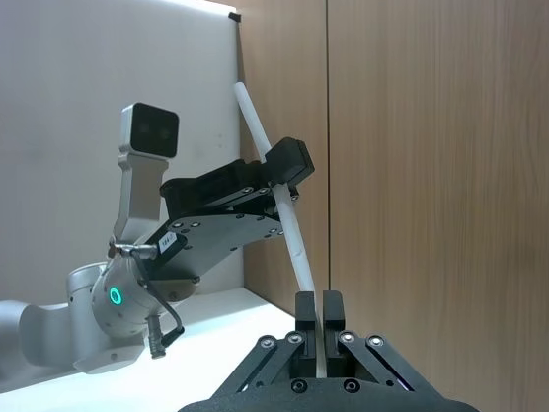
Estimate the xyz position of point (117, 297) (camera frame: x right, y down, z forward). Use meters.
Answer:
(-0.113, 0.067, 0.285)

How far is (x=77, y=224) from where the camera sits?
794mm

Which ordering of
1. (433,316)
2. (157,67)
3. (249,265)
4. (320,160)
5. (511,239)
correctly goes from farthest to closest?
(249,265)
(157,67)
(320,160)
(433,316)
(511,239)

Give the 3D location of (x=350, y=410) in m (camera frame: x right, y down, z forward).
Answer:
(0.018, 0.048, 0.090)

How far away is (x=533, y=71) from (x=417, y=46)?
0.520 feet

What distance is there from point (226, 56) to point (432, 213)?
63.5cm

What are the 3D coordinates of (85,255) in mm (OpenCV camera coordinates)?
(-386, 101, 808)

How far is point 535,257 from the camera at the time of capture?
0.377 meters

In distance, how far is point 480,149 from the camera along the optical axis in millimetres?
421

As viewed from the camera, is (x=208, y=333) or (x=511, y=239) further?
(x=208, y=333)

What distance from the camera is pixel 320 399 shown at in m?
0.093

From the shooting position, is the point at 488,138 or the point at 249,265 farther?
the point at 249,265

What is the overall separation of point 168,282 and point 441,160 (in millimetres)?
356

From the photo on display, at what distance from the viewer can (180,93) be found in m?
0.865

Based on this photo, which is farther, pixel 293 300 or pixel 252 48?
pixel 252 48

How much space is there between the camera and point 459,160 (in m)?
0.446

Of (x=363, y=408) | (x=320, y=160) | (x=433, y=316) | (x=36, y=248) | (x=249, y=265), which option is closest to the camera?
(x=363, y=408)

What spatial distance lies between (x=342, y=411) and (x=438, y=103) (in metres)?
0.454

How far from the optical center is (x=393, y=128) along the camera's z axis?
21.01 inches

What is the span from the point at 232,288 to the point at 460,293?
2.035 ft

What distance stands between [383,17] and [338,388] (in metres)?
0.550

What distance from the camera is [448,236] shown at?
466 millimetres

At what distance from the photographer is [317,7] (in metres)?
0.655
